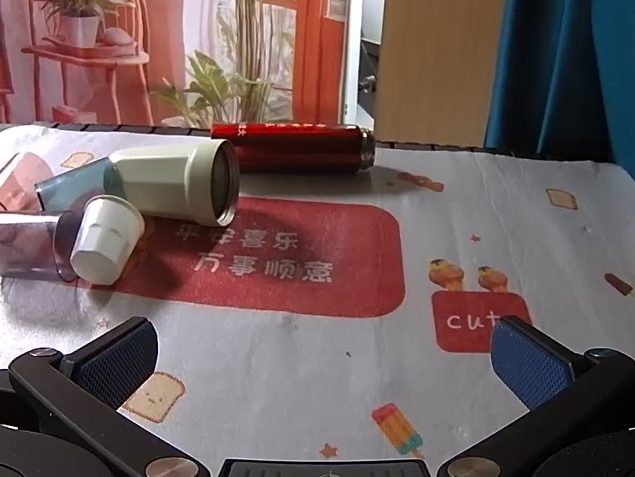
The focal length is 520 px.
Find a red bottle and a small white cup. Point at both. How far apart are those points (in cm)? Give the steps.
Red bottle: pixel (266, 148), depth ≈ 60.3 cm
Small white cup: pixel (113, 226), depth ≈ 44.2 cm
Gap in the image plane ≈ 14.9 cm
Depth gap = 60.3 − 44.2 = 16.1 cm
Straight-line distance = √(gap in the image plane² + depth gap²) = √(14.9² + 16.1²) = 21.9 cm
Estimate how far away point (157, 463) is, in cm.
5.8
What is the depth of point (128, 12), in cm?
110.8
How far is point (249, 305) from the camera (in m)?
0.441
